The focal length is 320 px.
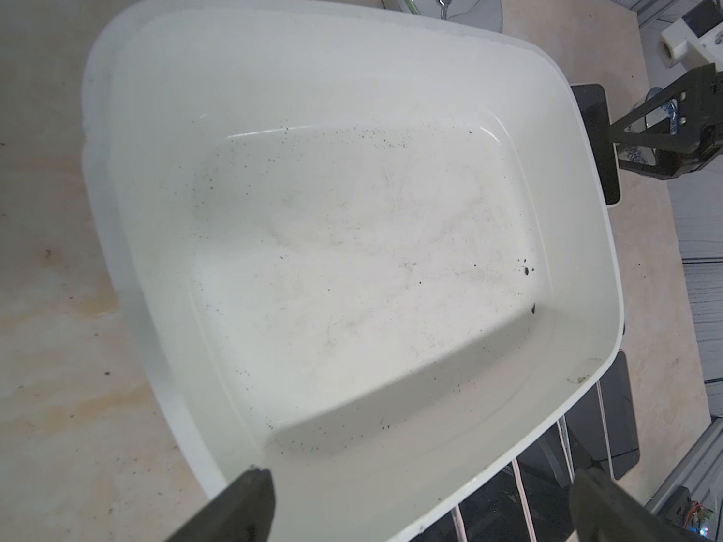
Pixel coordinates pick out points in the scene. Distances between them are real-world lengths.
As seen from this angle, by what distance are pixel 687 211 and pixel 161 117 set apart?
2.552 feet

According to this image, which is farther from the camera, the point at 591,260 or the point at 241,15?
the point at 591,260

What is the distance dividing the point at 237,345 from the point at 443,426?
0.161 meters

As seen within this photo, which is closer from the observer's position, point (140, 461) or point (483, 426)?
point (140, 461)

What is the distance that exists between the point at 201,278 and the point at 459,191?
0.227 metres

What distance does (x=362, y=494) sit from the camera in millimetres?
202

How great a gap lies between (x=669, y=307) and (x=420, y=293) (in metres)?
0.498

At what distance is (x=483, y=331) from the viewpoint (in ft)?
0.983

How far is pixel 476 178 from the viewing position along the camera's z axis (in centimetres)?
31.9

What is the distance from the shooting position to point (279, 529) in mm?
173

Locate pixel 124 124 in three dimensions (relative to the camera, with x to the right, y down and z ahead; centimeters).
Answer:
(-9.3, -5.4, 15.0)

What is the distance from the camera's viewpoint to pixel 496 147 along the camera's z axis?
1.097 ft

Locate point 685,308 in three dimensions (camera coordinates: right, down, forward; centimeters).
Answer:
(57.4, 6.0, 49.3)

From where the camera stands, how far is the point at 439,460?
0.214m

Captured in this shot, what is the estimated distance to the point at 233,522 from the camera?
7.4 centimetres

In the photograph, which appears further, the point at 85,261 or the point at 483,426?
the point at 483,426

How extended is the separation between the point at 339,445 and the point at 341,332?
0.243ft

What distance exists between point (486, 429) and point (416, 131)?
0.799ft

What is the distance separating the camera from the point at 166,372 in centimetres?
13.6

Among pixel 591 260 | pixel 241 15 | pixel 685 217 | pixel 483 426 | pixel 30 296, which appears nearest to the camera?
pixel 241 15

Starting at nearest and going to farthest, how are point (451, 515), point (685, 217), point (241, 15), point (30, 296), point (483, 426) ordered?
point (241, 15), point (30, 296), point (483, 426), point (451, 515), point (685, 217)

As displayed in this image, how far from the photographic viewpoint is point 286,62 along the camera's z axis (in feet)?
0.657

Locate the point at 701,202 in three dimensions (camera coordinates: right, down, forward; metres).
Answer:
(0.611, -0.119, 0.505)
